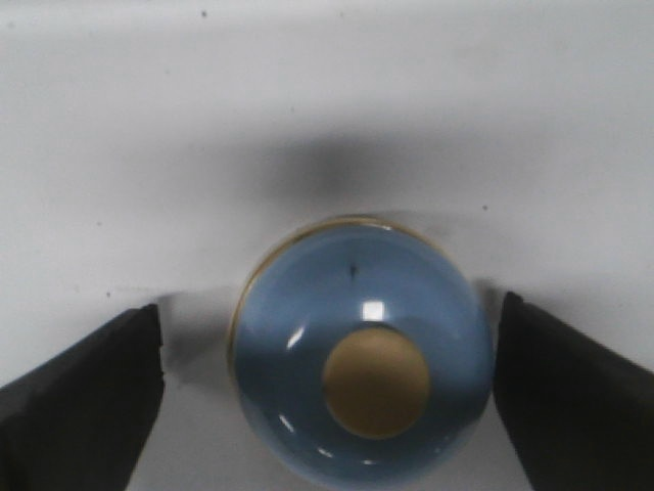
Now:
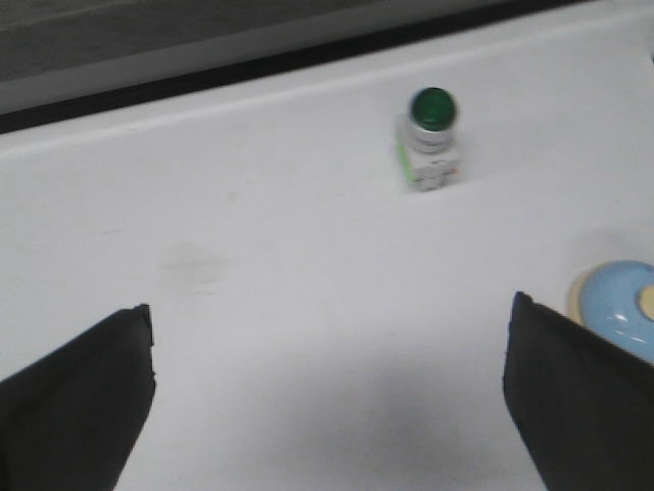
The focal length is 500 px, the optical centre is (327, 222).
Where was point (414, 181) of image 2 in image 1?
out of view
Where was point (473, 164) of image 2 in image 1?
out of view
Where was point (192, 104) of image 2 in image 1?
out of view
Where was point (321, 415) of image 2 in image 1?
out of view
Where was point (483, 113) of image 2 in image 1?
out of view
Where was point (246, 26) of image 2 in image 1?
out of view
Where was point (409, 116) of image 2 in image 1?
out of view
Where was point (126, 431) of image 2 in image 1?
on the gripper
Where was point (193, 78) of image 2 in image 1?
out of view
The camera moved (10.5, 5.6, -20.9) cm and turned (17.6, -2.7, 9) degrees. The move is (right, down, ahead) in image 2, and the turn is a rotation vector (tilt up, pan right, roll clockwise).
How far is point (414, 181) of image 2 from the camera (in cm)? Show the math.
In image 1: out of view, so can't triangulate
Depth by eye ≈ 31.5 cm
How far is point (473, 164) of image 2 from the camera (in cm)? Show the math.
In image 1: out of view, so can't triangulate
Depth by eye ≈ 34.1 cm
